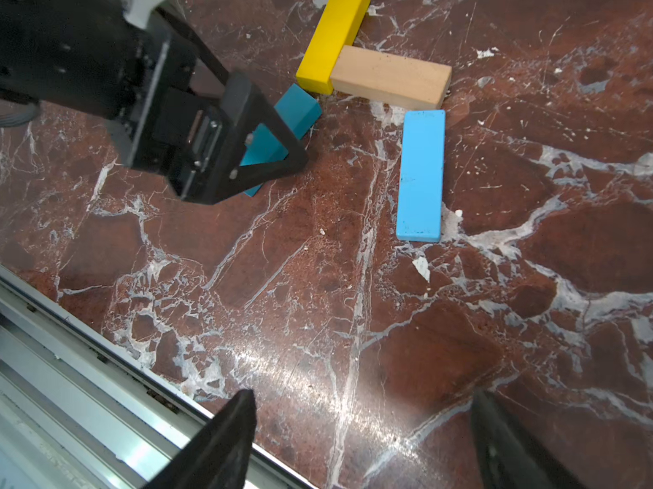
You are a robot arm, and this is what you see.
Projected onto the approach axis, the distance from the fingertips to the light-blue block located at (419,182) comes to 12.8 cm.
In the plane at right angles to the fingers, the tool must move to align with the light-blue block located at (419,182) by 3.8 cm to the right and 3.3 cm up.
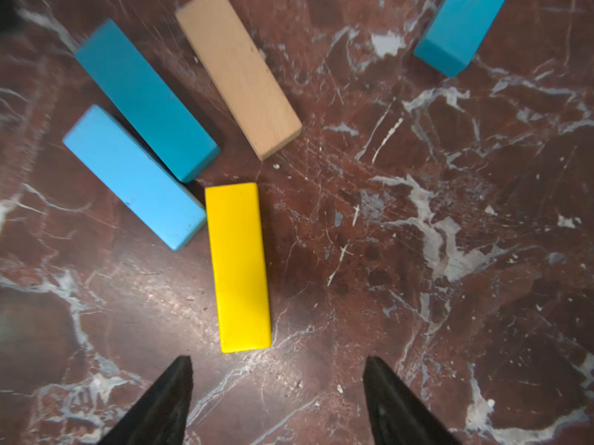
Projected onto the approach axis, the distance from the fingertips to the yellow block located at (231,201) comes to 7.2 cm.
In the plane at right angles to the fingers, the tool must move to align with the teal block located at (451,39) by 9.9 cm to the right and 11.2 cm up.
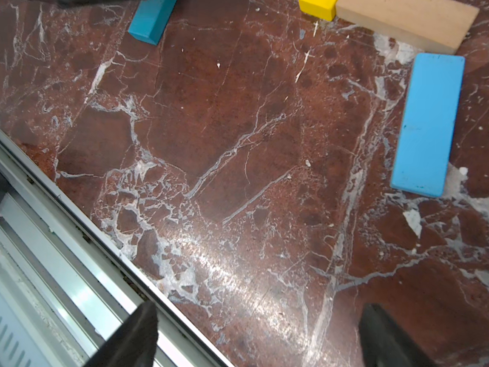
Projected onto the approach axis, the distance from the fingertips to the light-blue block located at (431,105) comes to 11.7 cm.
In the plane at right angles to the fingers, the tool must move to align with the light-blue block located at (431,105) by 11.2 cm to the right and 2.9 cm up.
